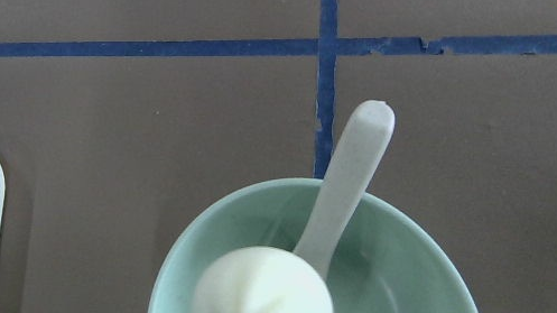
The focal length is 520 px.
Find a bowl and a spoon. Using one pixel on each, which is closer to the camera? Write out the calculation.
Bowl: at (405, 307), depth ≈ 23.4 cm
Spoon: at (367, 134), depth ≈ 20.5 cm
Depths: 20.5 < 23.4
Closer to the camera: spoon
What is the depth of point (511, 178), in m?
0.249
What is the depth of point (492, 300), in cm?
24.1
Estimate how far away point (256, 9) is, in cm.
30.7
